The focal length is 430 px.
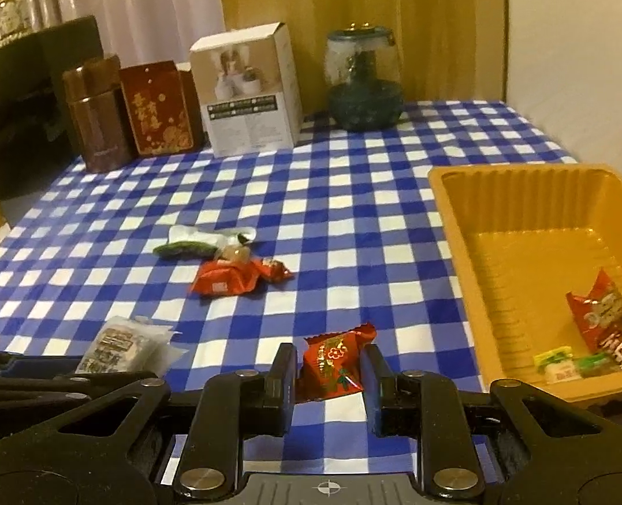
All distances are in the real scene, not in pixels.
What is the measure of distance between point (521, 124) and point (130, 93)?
0.649 m

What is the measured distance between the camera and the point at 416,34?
0.678m

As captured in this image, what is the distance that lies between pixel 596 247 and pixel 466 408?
0.383 meters

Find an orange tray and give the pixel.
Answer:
(468, 256)

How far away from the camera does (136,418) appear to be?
7.3 cm

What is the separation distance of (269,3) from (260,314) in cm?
54.9

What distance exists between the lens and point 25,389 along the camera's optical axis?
103 mm

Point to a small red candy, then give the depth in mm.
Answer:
(332, 363), 137 mm

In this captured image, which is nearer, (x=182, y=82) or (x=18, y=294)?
(x=18, y=294)

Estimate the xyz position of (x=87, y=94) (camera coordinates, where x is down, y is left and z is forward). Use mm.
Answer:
(-263, 377, 624)

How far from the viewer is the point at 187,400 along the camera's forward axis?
87 millimetres

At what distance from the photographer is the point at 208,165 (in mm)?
645

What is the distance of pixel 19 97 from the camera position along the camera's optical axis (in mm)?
787

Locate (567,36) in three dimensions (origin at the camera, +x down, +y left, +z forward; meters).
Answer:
(-0.308, -0.361, 0.479)

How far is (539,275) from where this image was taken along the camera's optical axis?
1.162 ft

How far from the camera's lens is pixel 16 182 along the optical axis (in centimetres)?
91.6

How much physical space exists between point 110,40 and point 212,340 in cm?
156.2

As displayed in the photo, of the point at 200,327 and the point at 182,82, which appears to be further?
the point at 182,82

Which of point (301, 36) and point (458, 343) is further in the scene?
point (301, 36)
